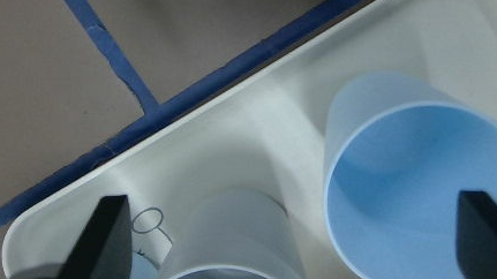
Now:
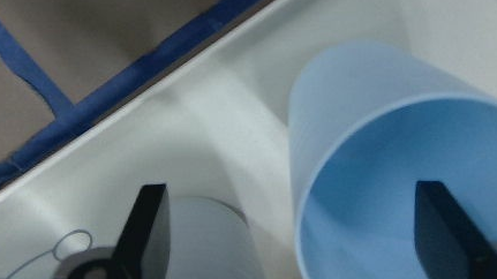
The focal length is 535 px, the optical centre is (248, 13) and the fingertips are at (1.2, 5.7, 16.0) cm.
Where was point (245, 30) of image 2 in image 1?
[296, 55]
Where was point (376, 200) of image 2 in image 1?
[391, 197]
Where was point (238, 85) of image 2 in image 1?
[287, 100]
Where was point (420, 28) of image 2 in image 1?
[437, 64]
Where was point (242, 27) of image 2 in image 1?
[294, 53]
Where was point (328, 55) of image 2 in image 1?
[360, 81]
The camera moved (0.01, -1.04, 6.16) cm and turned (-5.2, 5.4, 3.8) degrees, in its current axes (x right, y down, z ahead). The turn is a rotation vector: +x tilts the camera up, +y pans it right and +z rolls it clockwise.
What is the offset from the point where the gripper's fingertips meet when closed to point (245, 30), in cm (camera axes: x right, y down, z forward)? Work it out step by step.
In image 1: (296, 55)
Lens distortion: small
Without the rotation = (296, 55) rotated by (5.2, -5.4, -3.8) degrees = (246, 5)
Parallax in y = 5 - 30 = -25 px
Pixels from centre = 5 - 13 = -8 px
Depth = (focal length * move down - pixels from centre * move ahead) / parallax = (535 * (-1.04) - (-8) * 6.16) / (-25) = (-556.4 - (-49.28)) / (-25) = -507.12 / (-25) = 20.3 cm
Right of the camera = (x - centre x) * depth / focal length = (245 - 248) * 20.3 / 535 = -0.1 cm
Down from the camera = (y - centre y) * depth / focal length = (30 - 13) * 20.3 / 535 = 0.6 cm
From the fingertips = (right, down, depth) - fingertips = (-0.1, 0.6, 20.3) - (1.2, 5.7, 16.0) = (-1.3, -5.1, 4.3) cm
Between the fingers? no
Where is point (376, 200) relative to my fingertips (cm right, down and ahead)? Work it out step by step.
In image 1: (391, 197)
Lens distortion: small
Without the rotation = (391, 197) rotated by (5.2, -5.4, -3.8) degrees = (345, 133)
Parallax in y = 133 - 200 = -67 px
Pixels from centre = 133 - 13 = 120 px
Depth = (focal length * move down - pixels from centre * move ahead) / parallax = (535 * (-1.04) - 120 * 6.16) / (-67) = (-556.4 - 739.2) / (-67) = -1295.6 / (-67) = 19.3 cm
Right of the camera = (x - centre x) * depth / focal length = (376 - 248) * 19.3 / 535 = 4.6 cm
Down from the camera = (y - centre y) * depth / focal length = (200 - 13) * 19.3 / 535 = 6.7 cm
From the fingertips = (right, down, depth) - fingertips = (4.6, 6.7, 19.3) - (1.2, 5.7, 16.0) = (3.4, 1.0, 3.3) cm
Between the fingers? no
